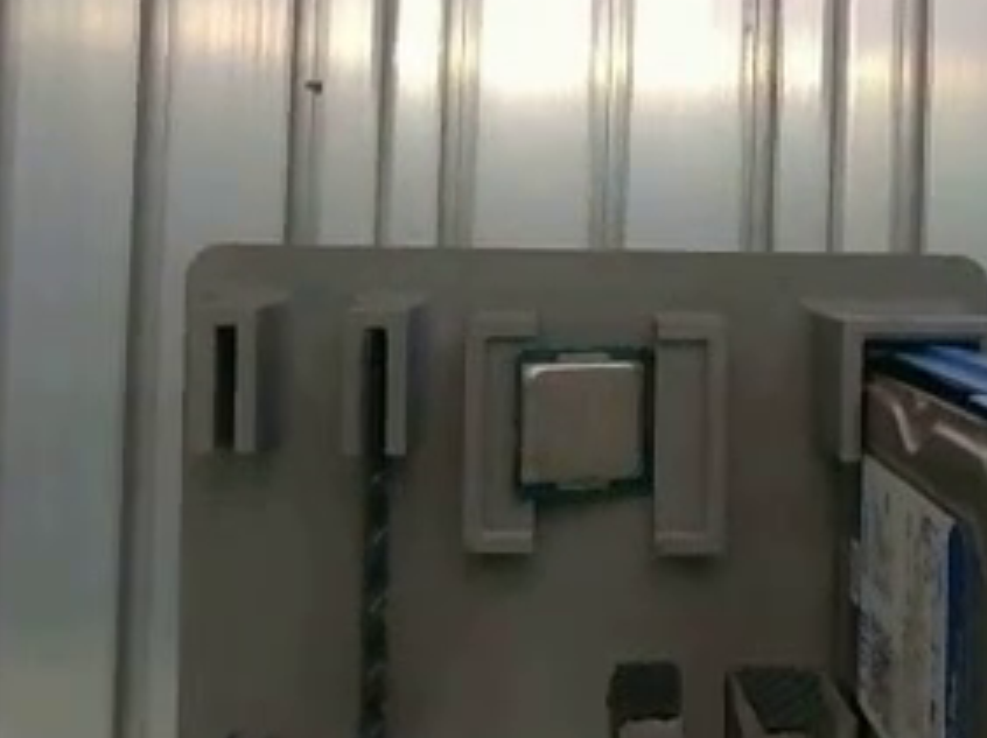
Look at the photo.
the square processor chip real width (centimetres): 3.2
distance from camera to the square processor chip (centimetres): 34.7
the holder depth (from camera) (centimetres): 35.3
